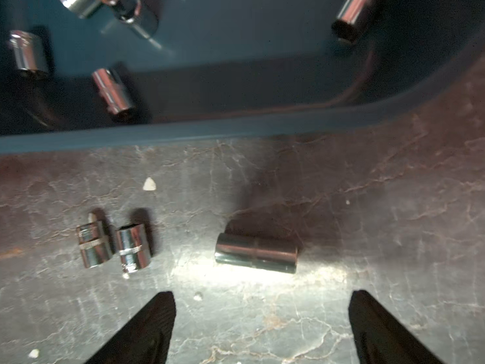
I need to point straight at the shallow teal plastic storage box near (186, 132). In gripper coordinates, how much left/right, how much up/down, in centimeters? left 2.3 cm; up 6.9 cm
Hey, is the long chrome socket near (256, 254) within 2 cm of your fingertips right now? no
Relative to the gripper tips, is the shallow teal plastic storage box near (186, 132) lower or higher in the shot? higher
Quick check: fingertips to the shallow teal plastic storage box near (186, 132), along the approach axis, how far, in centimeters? 0.6 cm
